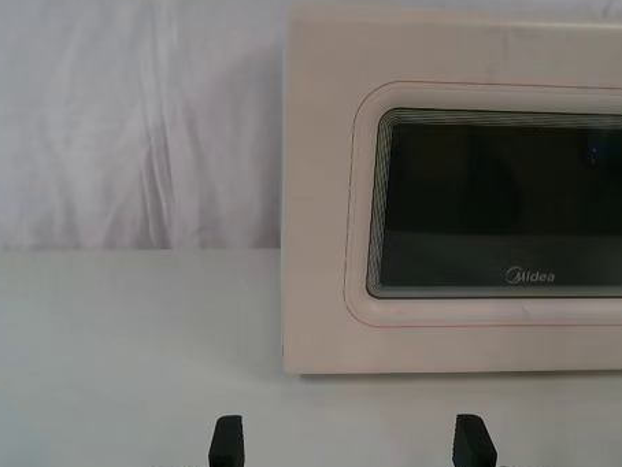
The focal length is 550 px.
The distance from the camera to the door at [548, 206] is 348 millimeters.
Relative to the camera, the point at [277, 390] sits at a depth of 392 millimeters.
The estimated depth of the point at [550, 336] from the camera is 379 millimeters.
The distance from the camera to the point at [207, 45] is 620 millimeters.
The z-distance from the camera to the point at [361, 60] is 300 millimeters.
The camera is separated from the point at [123, 152] by 652 millimeters.
